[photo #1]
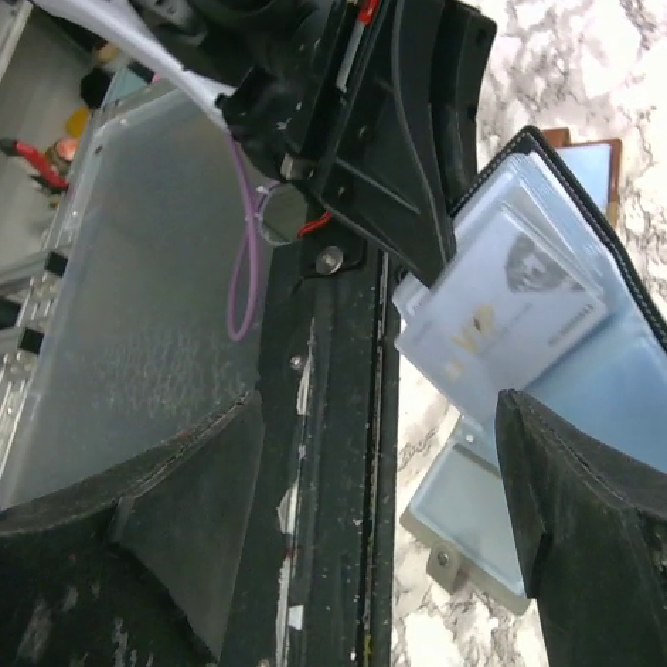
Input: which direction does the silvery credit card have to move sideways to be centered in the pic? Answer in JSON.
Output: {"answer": "left"}
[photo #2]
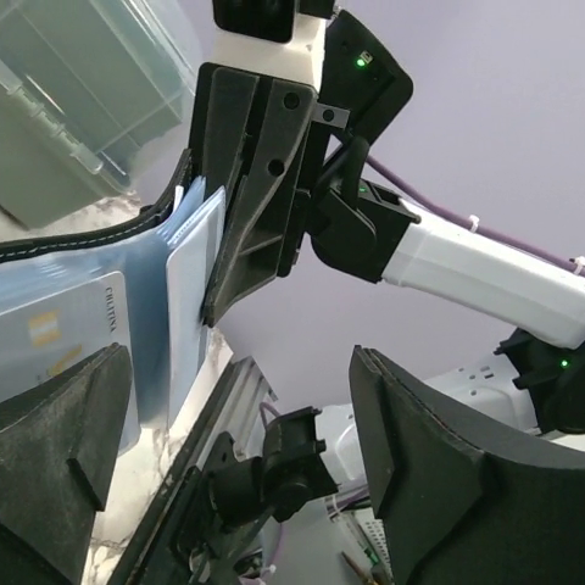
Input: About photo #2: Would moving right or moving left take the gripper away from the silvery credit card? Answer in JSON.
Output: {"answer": "right"}
